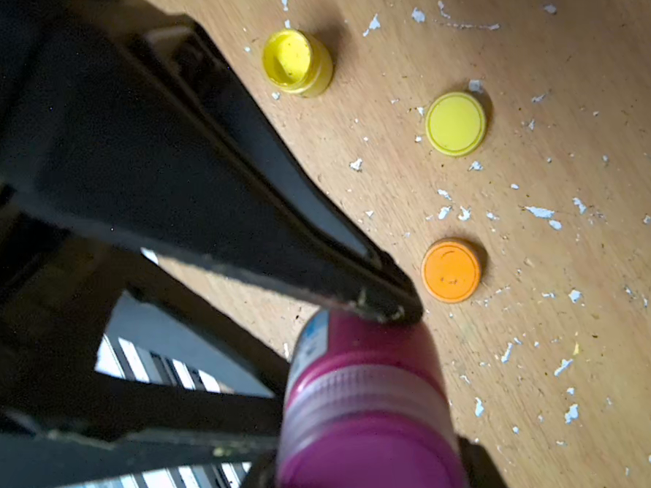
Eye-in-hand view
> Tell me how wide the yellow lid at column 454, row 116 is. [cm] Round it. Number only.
3
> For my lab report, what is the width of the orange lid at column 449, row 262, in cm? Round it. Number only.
3
